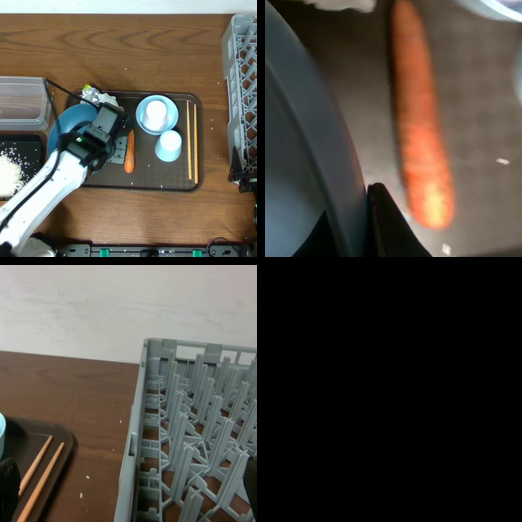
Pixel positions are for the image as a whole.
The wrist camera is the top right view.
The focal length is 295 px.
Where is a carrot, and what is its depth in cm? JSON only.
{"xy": [418, 148], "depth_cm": 16.1}
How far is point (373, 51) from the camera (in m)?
0.180
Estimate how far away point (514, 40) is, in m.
0.188
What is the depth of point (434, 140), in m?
0.162
